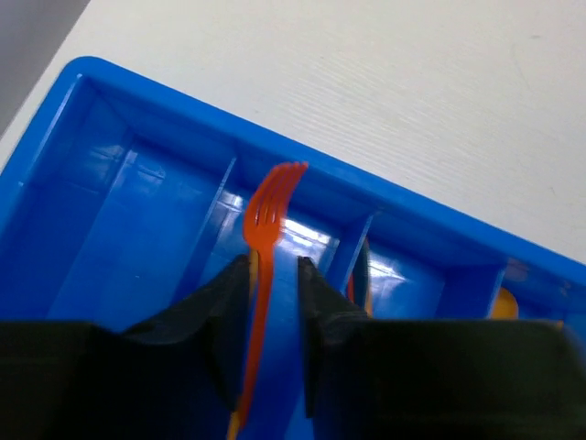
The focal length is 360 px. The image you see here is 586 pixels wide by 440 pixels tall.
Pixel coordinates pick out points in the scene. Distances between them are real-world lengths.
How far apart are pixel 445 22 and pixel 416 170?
0.431 feet

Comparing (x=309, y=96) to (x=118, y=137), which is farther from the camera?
(x=309, y=96)

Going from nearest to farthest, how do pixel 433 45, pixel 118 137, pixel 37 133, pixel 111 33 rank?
pixel 37 133 < pixel 118 137 < pixel 111 33 < pixel 433 45

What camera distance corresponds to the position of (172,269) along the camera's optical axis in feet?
0.794

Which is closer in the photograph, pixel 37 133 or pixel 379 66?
pixel 37 133

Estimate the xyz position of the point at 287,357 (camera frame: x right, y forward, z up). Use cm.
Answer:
(0.1, 24.0, -9.0)

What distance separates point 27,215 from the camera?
6.92 inches

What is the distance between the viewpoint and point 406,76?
0.926ft

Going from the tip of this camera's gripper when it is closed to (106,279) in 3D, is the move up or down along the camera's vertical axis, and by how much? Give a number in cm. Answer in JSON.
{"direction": "down", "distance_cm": 2.0}

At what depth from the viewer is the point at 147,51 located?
10.49 inches

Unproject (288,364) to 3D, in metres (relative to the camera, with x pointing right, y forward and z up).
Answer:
(0.002, 0.240, -0.094)

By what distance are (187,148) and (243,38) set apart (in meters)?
0.113

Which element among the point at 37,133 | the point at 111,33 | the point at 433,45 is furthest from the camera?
the point at 433,45

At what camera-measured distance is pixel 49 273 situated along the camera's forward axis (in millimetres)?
215

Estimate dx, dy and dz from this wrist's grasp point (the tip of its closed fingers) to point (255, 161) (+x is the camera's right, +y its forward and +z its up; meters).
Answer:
(-0.012, 0.049, 0.051)

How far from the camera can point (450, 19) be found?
0.962 feet

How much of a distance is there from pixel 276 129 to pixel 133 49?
0.405 ft

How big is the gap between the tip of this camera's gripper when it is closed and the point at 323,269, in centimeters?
10.7

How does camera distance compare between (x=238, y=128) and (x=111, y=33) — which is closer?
(x=238, y=128)

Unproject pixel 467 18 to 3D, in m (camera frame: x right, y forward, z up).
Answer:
(0.150, 0.295, 0.170)

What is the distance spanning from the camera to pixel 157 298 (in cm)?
23.9

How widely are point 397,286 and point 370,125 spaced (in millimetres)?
122

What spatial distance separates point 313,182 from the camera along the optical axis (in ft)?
0.633

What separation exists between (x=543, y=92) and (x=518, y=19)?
0.066 m

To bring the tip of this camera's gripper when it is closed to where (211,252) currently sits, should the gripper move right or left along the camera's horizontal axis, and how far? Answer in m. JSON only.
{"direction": "left", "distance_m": 0.046}

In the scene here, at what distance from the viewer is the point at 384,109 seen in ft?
0.907

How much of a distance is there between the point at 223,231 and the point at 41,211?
0.348 ft
